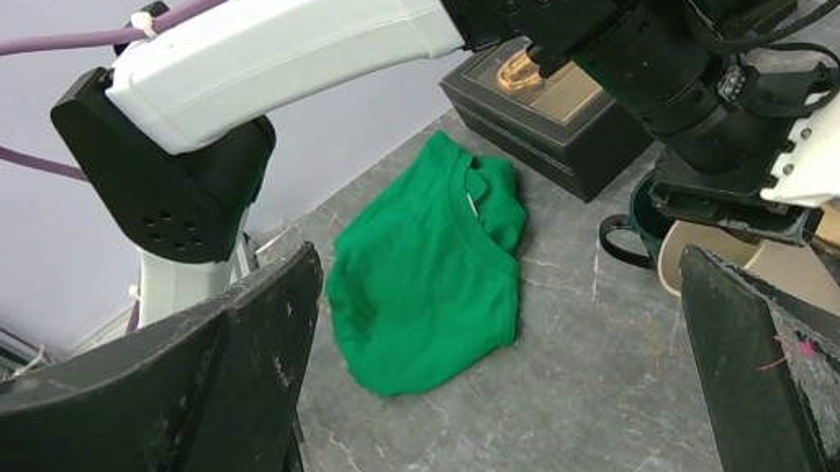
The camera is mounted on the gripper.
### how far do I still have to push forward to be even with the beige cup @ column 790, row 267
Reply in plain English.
The fingertips would come level with the beige cup @ column 790, row 267 after a forward move of 11.4 cm.

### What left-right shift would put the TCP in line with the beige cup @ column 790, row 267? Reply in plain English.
The sideways correction needed to align the end effector with the beige cup @ column 790, row 267 is 16.4 cm right.

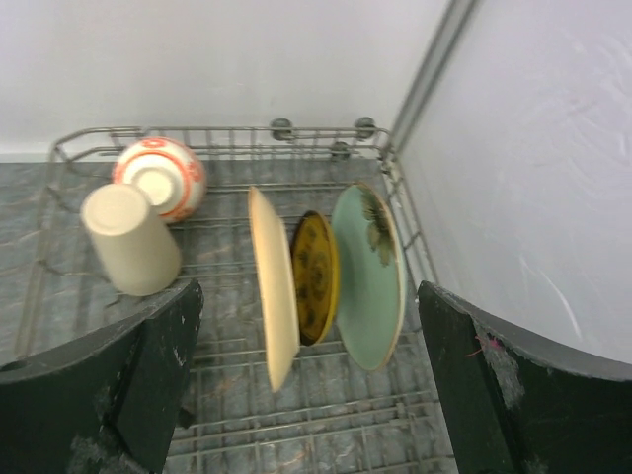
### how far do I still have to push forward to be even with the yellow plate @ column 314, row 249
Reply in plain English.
The fingertips would come level with the yellow plate @ column 314, row 249 after a forward move of 20.4 cm.

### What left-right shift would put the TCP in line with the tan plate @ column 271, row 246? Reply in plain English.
The sideways correction needed to align the end effector with the tan plate @ column 271, row 246 is 3.2 cm left.

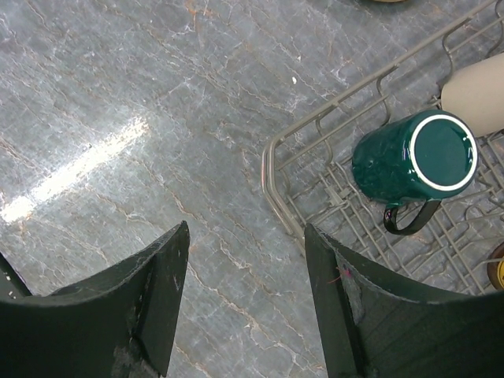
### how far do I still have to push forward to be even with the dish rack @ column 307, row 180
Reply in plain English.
The fingertips would come level with the dish rack @ column 307, row 180 after a forward move of 15.3 cm.

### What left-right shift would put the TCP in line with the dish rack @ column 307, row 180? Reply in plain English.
The sideways correction needed to align the end effector with the dish rack @ column 307, row 180 is 6.7 cm right.

